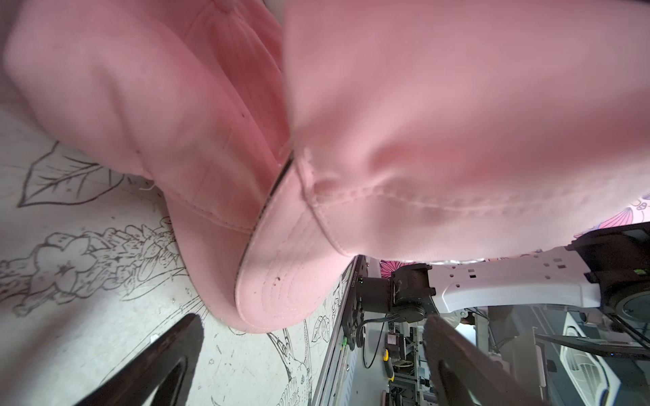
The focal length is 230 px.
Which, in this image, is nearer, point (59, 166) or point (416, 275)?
point (59, 166)

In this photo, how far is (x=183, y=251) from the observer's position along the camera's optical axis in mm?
131

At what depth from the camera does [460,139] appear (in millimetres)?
51

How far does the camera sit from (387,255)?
0.271 ft

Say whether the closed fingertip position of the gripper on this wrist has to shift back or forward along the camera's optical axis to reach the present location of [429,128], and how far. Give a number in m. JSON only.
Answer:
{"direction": "back", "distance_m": 0.044}

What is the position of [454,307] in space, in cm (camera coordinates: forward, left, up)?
(38.0, -23.5, -17.1)

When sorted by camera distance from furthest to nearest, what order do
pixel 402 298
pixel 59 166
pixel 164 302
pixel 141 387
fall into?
pixel 402 298
pixel 164 302
pixel 59 166
pixel 141 387

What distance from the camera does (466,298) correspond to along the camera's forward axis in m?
0.37

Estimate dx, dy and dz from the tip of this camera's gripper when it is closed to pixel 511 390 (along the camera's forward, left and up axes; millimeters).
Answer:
(-35, -52, 3)

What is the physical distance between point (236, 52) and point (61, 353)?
157 mm

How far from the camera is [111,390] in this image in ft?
0.19

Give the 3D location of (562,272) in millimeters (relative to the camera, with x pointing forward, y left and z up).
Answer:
(313, -341, -95)

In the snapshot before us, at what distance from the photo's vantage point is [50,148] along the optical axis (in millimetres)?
89

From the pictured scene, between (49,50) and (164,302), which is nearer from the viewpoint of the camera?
(49,50)

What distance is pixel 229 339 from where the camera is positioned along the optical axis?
0.17 m

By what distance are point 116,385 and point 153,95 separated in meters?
0.09

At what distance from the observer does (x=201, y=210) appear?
11.7 cm

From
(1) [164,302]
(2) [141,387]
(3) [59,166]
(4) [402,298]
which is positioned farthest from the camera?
(4) [402,298]

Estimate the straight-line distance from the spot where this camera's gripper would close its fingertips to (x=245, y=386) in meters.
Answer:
0.13

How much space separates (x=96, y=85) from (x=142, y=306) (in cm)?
9.6

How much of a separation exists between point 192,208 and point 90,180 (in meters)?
0.04

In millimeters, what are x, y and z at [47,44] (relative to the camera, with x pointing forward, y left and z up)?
(66, 77, 42)

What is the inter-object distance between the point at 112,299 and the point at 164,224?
3.9cm

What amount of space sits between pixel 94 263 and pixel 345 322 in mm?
374

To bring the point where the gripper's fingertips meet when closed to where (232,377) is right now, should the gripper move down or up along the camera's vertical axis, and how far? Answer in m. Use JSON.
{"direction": "down", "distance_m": 0.071}

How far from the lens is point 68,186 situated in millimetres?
93
